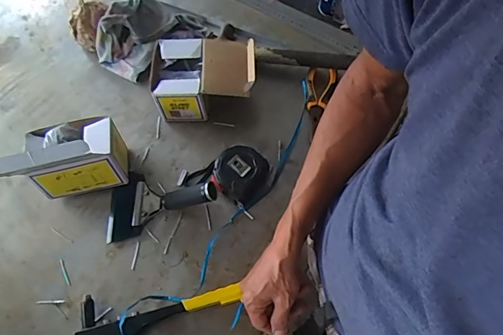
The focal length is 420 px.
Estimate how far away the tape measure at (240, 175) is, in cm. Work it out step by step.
Edges: (259, 152), (222, 193)
Real span ≈ 8.7 cm
Span in pixels = √((259 - 222)² + (193 - 152)²) = 55 px
Depth = focal length · real span / span in pixels = 420 · 8.7 / 55 = 66.4 cm
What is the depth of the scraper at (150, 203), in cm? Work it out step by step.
Edges: (106, 235), (216, 185)
Real span ≈ 18.8 cm
Span in pixels = √((216 - 106)² + (235 - 185)²) = 121 px
Depth = focal length · real span / span in pixels = 420 · 18.8 / 121 = 65.3 cm
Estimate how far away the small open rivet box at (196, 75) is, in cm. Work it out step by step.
Edges: (149, 80), (255, 80)
Real span ≈ 18.1 cm
Span in pixels = 255 - 149 = 106 px
Depth = focal length · real span / span in pixels = 420 · 18.1 / 106 = 71.7 cm
